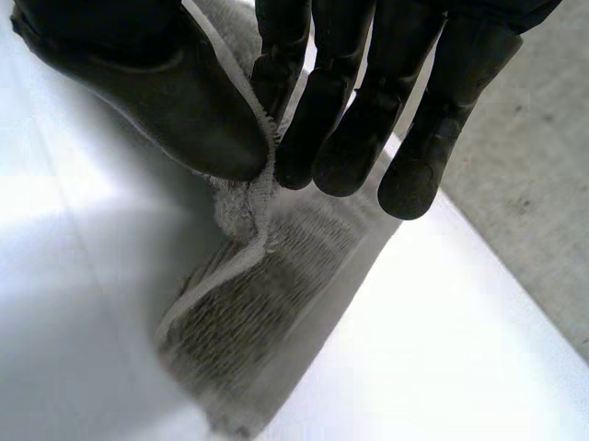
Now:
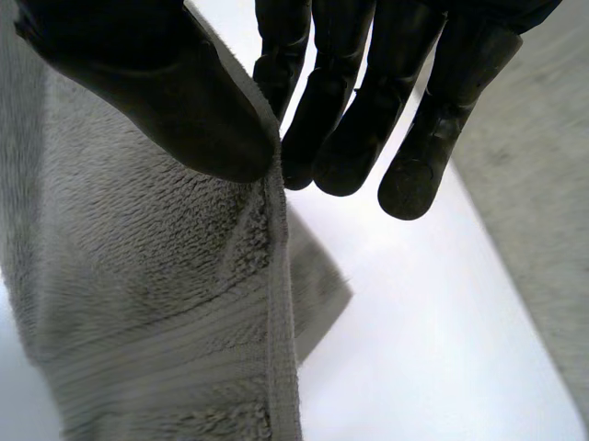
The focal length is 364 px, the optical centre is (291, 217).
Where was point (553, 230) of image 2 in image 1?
out of view
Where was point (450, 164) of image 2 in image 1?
[466, 220]
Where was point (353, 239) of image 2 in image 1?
[407, 325]
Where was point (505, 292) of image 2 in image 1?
[573, 363]
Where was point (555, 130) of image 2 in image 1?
[579, 168]
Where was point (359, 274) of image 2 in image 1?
[428, 374]
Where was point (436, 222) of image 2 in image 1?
[480, 288]
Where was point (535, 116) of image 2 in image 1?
[552, 157]
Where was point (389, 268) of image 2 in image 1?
[456, 358]
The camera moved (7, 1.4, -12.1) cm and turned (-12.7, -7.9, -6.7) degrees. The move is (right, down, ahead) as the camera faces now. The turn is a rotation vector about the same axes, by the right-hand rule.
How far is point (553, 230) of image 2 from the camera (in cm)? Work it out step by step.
Match in image 1: out of view, so can't triangulate
Depth by eye ≈ 53.5 cm
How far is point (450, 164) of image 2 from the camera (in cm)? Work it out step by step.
Match in image 1: (466, 220)
Lens distortion: small
Corrected for the turn = (466, 220) rotated by (12.7, 7.9, 6.7) degrees = (540, 161)
Parallax in x = 540 - 450 = 90 px
Pixels from centre = 540 - 291 = 249 px
Depth = (focal length * move right - pixels from centre * move ahead) / parallax = (364 * 7 - 249 * (-12.1)) / 90 = (2548 - (-3012.9)) / 90 = 5560.9 / 90 = 61.8 cm
